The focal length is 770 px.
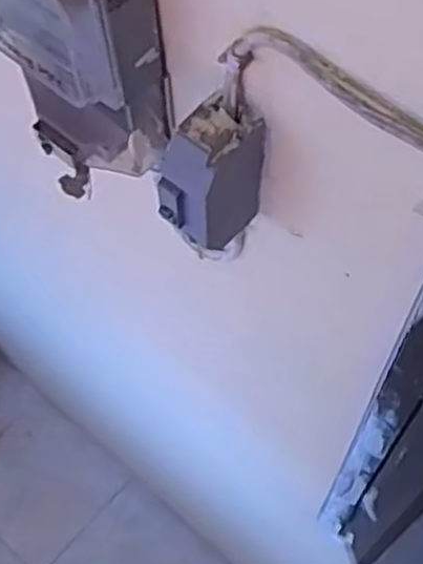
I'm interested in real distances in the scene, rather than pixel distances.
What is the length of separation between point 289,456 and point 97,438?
64.1 cm

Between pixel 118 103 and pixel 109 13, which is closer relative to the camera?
pixel 109 13

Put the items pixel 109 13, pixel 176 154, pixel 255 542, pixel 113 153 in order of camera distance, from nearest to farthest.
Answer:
pixel 109 13
pixel 176 154
pixel 113 153
pixel 255 542

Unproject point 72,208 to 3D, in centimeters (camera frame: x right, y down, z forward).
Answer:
(-43.1, -23.2, 246.9)

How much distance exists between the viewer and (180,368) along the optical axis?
8.744 ft

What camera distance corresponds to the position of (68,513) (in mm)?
2575

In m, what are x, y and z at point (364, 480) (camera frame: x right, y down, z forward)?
(0.191, 0.246, 0.952)

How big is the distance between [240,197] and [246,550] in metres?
2.162

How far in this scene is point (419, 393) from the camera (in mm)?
657

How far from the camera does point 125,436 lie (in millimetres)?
2613

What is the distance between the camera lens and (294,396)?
8.669ft

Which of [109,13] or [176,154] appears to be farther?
[176,154]

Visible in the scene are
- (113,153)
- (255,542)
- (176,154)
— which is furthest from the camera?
(255,542)

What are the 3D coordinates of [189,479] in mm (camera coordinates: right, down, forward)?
(-69, 654, 2602)

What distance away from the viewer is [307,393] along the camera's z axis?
2637 millimetres

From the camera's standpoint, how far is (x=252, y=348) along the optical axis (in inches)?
105.56

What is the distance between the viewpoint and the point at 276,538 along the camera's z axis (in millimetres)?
2529

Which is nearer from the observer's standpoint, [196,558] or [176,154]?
[176,154]

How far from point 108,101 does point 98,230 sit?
201.5 centimetres

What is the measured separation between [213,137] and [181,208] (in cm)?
6.6

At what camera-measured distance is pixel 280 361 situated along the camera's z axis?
2.656 m

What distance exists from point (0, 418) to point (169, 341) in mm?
628

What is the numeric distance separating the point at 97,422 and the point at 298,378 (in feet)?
2.260
